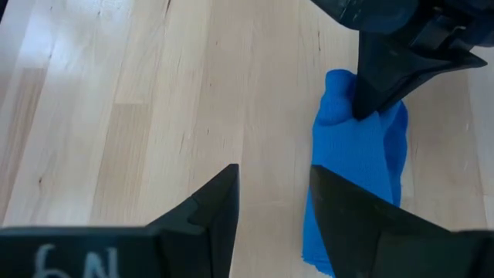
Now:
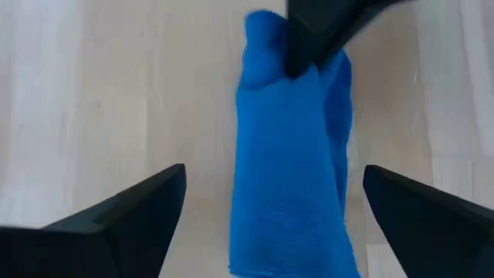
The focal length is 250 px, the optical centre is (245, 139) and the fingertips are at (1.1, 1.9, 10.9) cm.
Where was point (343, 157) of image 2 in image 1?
[397, 182]
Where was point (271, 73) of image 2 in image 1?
[341, 115]
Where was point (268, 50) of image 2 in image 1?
[341, 98]
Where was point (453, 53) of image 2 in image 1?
out of view
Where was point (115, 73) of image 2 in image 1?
[222, 108]
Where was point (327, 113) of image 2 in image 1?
[385, 147]
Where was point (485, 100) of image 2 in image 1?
out of view
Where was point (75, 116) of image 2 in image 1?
[191, 137]
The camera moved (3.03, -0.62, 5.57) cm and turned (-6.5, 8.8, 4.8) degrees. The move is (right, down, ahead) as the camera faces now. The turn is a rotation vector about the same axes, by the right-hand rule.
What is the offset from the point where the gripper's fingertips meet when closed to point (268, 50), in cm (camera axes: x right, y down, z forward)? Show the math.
Match in image 1: (341, 98)
Lens distortion: small
With the camera's turn undone = (341, 98) rotated by (6.5, -8.8, -4.8) degrees = (296, 64)
Shift in x = 296 − 268 = 28 px
Pixels from centre = 296 − 245 = 51 px
Depth = (focal length × move right − pixels from centre × move ahead) ÷ shift = (250 × 3.03 − 51 × 5.57) ÷ 28 = (757.5 − 284.07) ÷ 28 = 473.43 ÷ 28 = 16.9 cm
Right of the camera = (x − centre x) × depth ÷ focal length = (268 − 245) × 16.9 ÷ 250 = 1.6 cm
Down from the camera = (y − centre y) × depth ÷ focal length = (50 − 139) × 16.9 ÷ 250 = -6.0 cm
Offset = (right, down, depth) − fingertips = (1.6, -6.0, 16.9) − (1.1, 1.9, 10.9) = (0.5, -7.9, 6.0) cm
Is that point where the fingertips would close? no
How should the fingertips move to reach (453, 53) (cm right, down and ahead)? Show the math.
Match in image 1: out of view, so can't triangulate
Estimated depth ≈ 18.3 cm
Right of the camera ≈ 15.4 cm
Down from the camera ≈ -6.4 cm
Offset = (right, down, depth) − fingertips = (15.4, -6.4, 18.3) − (1.1, 1.9, 10.9) = (14.3, -8.3, 7.4) cm
Is that point where the fingertips would close? no
